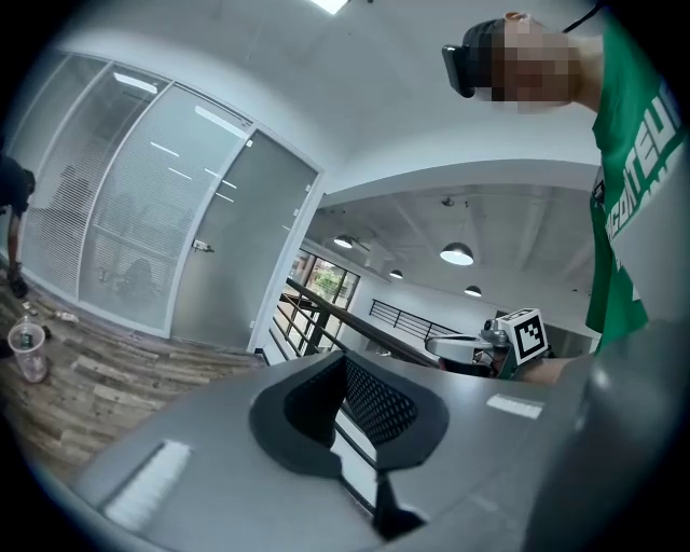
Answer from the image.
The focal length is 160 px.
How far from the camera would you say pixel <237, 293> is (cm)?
153.5 cm
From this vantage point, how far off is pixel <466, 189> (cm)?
218.8 cm
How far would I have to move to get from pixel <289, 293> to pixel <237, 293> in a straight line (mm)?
3985 mm
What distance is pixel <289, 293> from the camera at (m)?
5.408 m
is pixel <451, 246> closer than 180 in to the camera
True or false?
true
